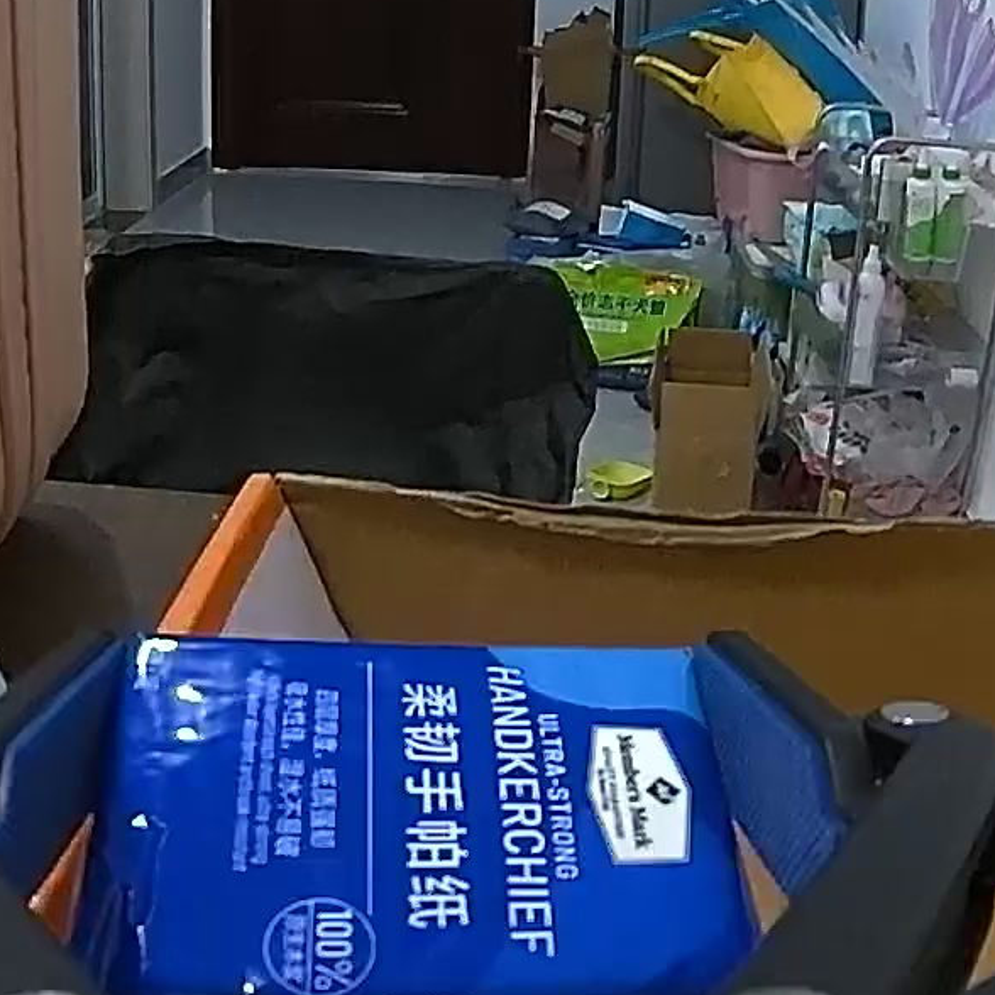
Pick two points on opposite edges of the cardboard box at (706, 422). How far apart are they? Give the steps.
True span ≈ 17.5 cm
Endpoints: (655, 422), (764, 422)
Span in pixels = 764 - 655 = 109 px
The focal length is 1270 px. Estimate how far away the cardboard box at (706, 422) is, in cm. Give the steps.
Depth = focal length × true span / span in pixels = 1270 × 17.5 / 109 = 203.9 cm
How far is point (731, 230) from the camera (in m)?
2.553
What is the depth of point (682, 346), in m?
2.191
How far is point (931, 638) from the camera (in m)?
0.282
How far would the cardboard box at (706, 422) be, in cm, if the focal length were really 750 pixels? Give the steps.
Depth = focal length × true span / span in pixels = 750 × 17.5 / 109 = 120.4 cm
